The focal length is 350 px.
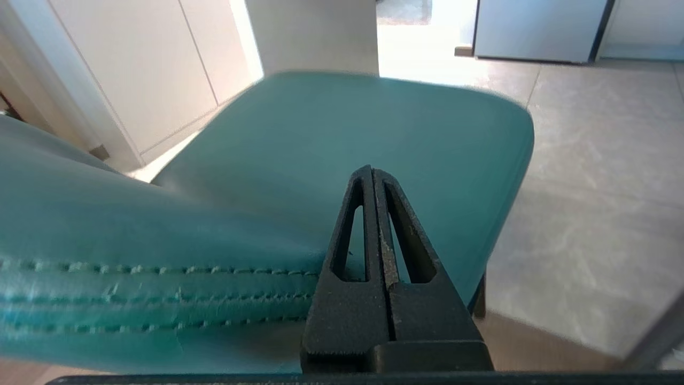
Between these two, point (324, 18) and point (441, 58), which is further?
point (441, 58)

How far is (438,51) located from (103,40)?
1852 millimetres

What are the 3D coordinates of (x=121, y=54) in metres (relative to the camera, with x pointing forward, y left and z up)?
(1.437, 0.943, 0.597)

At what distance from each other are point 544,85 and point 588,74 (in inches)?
10.81

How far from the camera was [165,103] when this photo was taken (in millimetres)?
1670

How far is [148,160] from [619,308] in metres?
1.877

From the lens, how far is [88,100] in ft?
4.852

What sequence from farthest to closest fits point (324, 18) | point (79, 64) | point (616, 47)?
point (616, 47)
point (79, 64)
point (324, 18)

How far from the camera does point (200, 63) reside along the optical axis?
1762 mm

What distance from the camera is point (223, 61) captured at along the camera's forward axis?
6.153 ft

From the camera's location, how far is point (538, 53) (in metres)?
1.951

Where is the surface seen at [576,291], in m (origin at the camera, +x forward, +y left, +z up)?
(0.890, -0.606, -0.248)

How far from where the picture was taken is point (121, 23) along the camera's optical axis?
1.410 meters

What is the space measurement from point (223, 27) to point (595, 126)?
6.046 ft

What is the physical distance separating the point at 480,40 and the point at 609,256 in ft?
5.186

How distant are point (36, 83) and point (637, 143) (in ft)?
8.141

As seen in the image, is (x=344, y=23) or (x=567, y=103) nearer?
(x=344, y=23)

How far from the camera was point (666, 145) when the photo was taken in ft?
4.241

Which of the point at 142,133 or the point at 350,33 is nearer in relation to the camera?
the point at 350,33

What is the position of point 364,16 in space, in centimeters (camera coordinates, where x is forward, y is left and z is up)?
(108.5, -6.4, 56.9)

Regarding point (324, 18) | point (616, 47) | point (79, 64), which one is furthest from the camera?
point (616, 47)

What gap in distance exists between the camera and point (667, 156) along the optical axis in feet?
4.085

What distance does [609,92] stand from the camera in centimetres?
163.1
